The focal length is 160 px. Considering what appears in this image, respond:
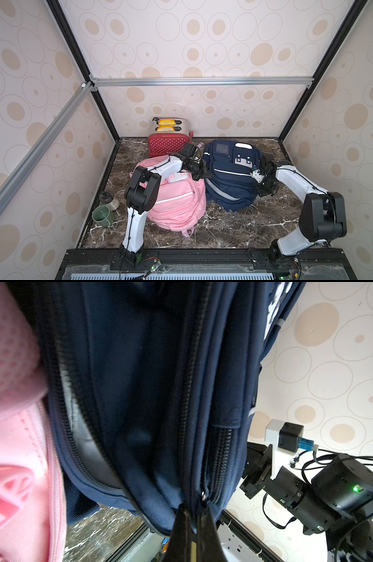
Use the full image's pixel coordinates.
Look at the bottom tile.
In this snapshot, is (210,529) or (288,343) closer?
(210,529)

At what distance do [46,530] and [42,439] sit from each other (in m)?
0.061

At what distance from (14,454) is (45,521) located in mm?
50

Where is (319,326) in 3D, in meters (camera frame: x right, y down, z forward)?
(0.393, -0.263, 0.440)

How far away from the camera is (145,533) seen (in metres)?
0.422

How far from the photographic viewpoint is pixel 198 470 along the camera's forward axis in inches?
3.34

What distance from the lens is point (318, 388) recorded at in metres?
0.475

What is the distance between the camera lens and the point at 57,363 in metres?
0.061

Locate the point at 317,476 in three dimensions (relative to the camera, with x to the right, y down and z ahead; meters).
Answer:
(0.197, 0.077, 0.226)

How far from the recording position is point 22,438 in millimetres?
69

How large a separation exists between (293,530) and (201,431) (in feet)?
2.637

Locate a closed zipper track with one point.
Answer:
(188, 378)

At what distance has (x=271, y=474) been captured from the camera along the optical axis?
0.259m

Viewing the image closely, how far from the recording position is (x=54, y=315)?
5.6 centimetres

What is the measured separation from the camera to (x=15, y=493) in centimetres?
7.5

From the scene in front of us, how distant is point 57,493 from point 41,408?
50 millimetres

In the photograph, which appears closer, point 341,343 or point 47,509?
point 47,509

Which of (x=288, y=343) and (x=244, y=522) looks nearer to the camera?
(x=288, y=343)
